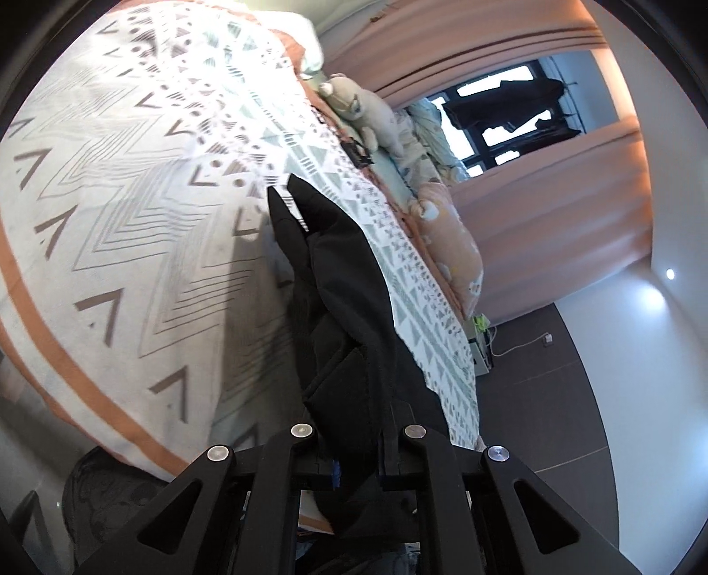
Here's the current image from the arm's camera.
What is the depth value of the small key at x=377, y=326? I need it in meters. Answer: The camera can't see the small key from here.
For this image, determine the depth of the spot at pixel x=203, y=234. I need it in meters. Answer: 0.24 m
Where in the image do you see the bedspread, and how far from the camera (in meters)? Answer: x=132, y=199, 0.16 m
